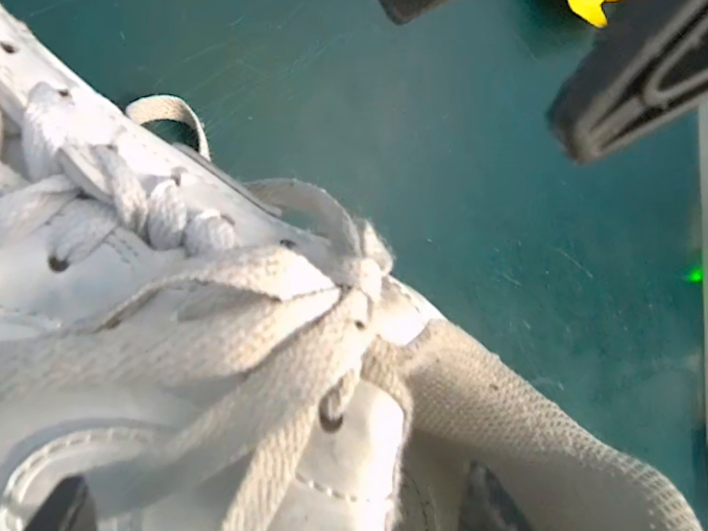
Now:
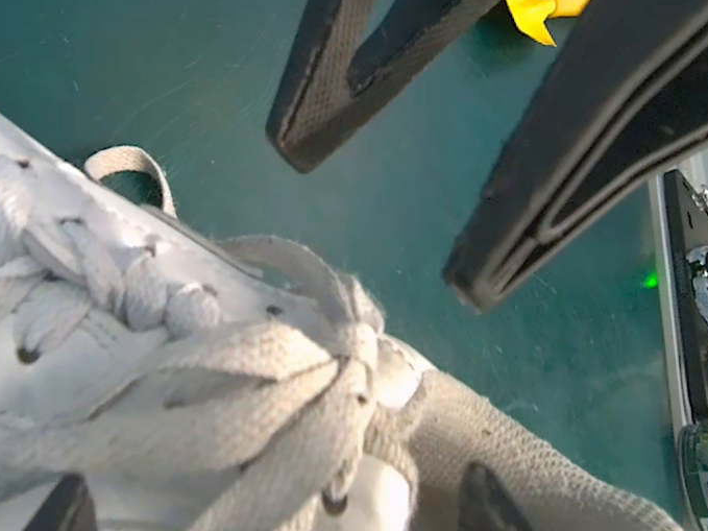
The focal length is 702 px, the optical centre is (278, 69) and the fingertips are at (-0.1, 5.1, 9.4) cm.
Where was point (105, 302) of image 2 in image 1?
[130, 221]
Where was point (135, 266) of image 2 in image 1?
[159, 191]
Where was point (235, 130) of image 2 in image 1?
[273, 89]
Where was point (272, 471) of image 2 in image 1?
[271, 380]
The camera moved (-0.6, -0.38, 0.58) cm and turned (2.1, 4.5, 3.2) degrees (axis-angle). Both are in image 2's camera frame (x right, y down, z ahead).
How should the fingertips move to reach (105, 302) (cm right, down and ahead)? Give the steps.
In image 1: (130, 221)
Lens distortion: small, but non-square pixels can throw off triangulation
Estimated depth: about 11.4 cm
Right of the camera: about -2.8 cm
Down from the camera: about 3.5 cm
Offset = (right, down, depth) - fingertips = (-2.8, 3.5, 11.4) - (-0.1, 5.1, 9.4) = (-2.7, -1.6, 2.0) cm
Would the fingertips close on that exact spot? no
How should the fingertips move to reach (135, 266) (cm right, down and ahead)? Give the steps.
In image 1: (159, 191)
Lens distortion: small, but non-square pixels can throw off triangulation
Estimated depth: about 11.6 cm
Right of the camera: about -2.4 cm
Down from the camera: about 3.0 cm
Offset = (right, down, depth) - fingertips = (-2.4, 3.0, 11.6) - (-0.1, 5.1, 9.4) = (-2.3, -2.1, 2.2) cm
Would the fingertips close on that exact spot? no
